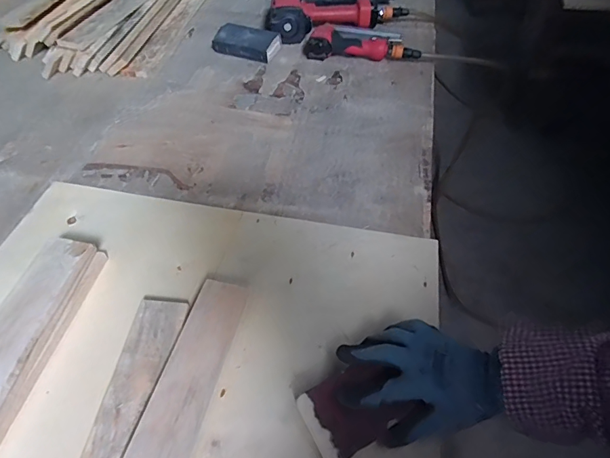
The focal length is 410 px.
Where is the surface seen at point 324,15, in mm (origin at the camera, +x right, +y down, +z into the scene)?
(47, -502, 971)

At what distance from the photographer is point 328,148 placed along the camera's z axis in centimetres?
74.3

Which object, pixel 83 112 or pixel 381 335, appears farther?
pixel 83 112

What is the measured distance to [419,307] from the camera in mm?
525

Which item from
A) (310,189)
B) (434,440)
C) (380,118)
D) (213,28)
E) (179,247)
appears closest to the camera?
(434,440)

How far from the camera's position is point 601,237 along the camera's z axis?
154.1 centimetres

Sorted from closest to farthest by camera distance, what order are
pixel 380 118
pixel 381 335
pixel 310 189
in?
pixel 381 335 → pixel 310 189 → pixel 380 118

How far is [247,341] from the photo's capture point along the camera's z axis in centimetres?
50.4

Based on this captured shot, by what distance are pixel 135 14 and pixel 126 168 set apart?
1.490ft

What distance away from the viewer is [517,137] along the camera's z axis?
1650 mm

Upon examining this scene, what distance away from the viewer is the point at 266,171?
705 millimetres

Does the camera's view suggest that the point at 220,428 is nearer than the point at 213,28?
Yes

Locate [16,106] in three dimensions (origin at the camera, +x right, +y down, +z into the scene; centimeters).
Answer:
(-57.3, -24.4, 81.9)

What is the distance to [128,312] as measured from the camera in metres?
0.527

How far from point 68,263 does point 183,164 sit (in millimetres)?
273

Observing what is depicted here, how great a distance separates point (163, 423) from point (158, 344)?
0.093 metres

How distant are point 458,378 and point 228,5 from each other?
1060 millimetres

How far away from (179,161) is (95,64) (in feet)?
1.175

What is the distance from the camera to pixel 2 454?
421 millimetres

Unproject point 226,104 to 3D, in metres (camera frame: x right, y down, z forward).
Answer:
(-0.156, -0.249, 0.825)

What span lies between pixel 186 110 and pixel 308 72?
0.889 feet

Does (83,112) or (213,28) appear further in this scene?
(213,28)

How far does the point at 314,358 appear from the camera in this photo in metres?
0.487
